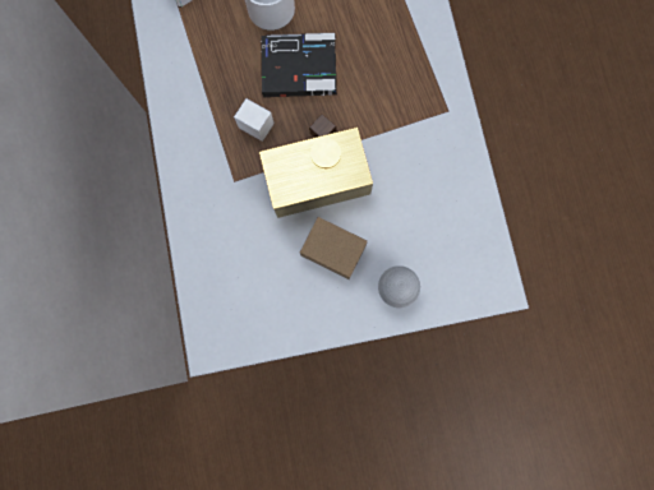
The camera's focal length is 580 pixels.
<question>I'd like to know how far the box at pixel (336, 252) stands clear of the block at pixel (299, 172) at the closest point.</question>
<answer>0.9 inches</answer>
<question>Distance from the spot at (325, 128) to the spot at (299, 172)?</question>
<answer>4.0 inches</answer>
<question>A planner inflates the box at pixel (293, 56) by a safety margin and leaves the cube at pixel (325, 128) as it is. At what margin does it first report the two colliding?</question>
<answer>1.8 inches</answer>
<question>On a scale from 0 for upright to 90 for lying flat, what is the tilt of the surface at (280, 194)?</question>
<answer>90 degrees</answer>
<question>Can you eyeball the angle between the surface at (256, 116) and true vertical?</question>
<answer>89 degrees</answer>
